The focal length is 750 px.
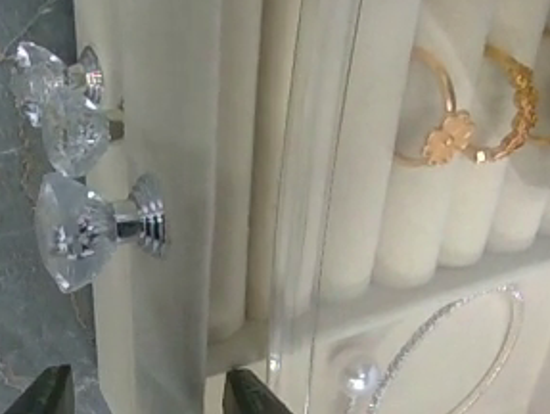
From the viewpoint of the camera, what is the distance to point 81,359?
239 millimetres

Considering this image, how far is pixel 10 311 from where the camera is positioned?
0.216 meters

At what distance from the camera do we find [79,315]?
230mm

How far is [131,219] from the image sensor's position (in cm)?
14.3

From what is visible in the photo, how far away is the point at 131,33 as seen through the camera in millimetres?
151

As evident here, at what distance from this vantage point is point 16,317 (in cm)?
21.8

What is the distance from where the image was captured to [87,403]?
0.816ft

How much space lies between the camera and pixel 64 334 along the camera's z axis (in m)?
0.231

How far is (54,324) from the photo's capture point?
0.227 m
